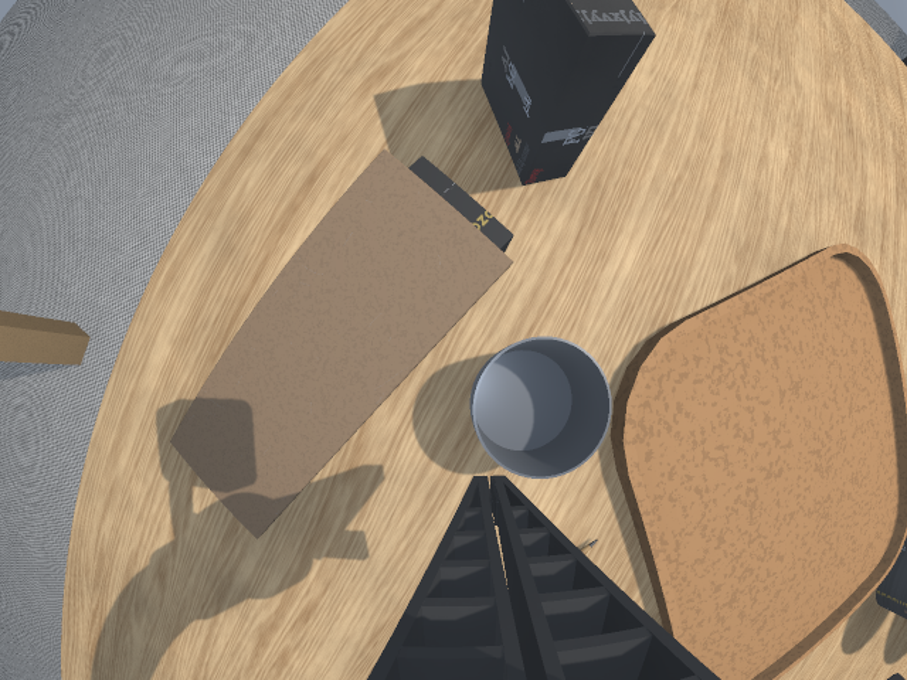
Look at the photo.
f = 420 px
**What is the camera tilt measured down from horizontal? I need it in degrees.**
86

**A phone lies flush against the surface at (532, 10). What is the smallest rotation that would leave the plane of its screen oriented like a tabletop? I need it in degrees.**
90

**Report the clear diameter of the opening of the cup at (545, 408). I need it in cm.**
5.6

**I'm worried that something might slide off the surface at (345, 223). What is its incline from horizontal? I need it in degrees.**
13

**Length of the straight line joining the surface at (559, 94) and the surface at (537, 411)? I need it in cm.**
14.9

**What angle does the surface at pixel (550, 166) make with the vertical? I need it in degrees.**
0

